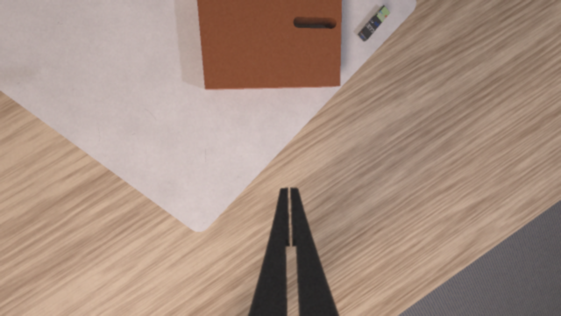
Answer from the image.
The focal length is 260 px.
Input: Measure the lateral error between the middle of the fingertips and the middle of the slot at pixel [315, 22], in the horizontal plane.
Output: around 17 cm
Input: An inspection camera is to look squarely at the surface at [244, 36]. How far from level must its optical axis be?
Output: around 90 deg
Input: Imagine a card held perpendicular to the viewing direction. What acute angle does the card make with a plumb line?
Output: around 73 deg
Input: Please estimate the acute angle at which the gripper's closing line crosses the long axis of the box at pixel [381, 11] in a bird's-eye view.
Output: around 46 deg
